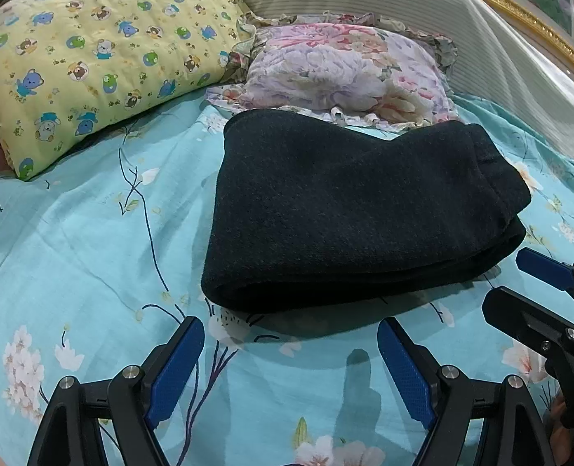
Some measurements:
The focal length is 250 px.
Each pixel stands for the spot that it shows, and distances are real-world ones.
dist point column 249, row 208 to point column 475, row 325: 16.6 centimeters
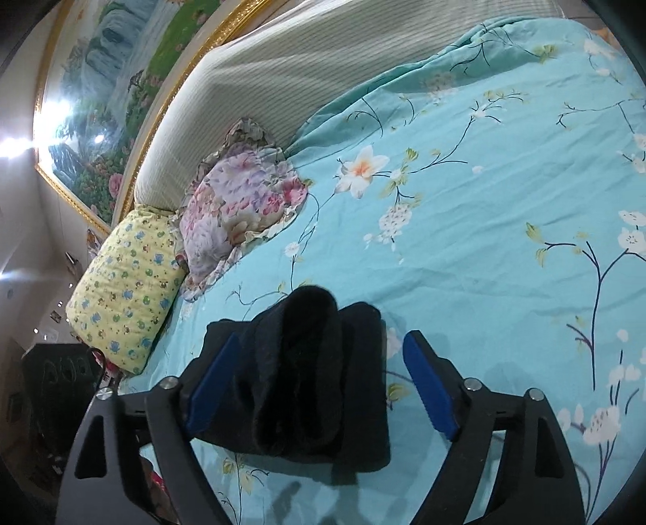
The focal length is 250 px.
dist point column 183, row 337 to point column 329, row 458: 53.5 centimeters
